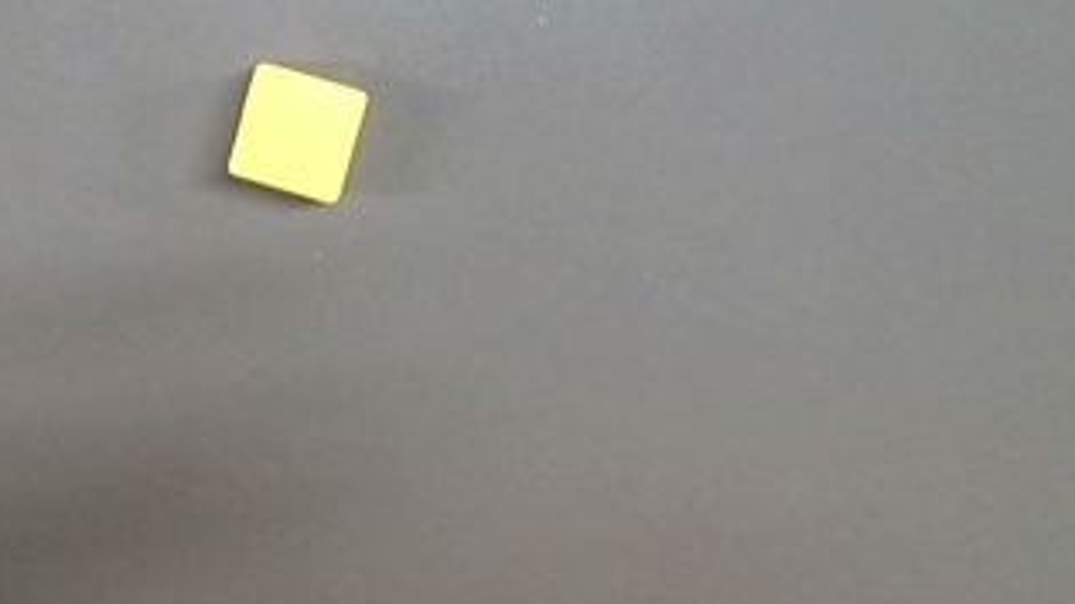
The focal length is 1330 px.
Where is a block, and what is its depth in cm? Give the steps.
Pixel: (295, 134)
Endpoints: (280, 193), (313, 71)
Apparent span = sqrt((313 - 280)^2 + (193 - 71)^2) = 126 px
Actual span: about 5.6 cm
Depth = focal length * actual span / apparent span = 1330 * 5.6 / 126 = 59.1 cm
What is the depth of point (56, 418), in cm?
64.9
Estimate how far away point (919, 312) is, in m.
0.647
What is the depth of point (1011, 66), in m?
0.621
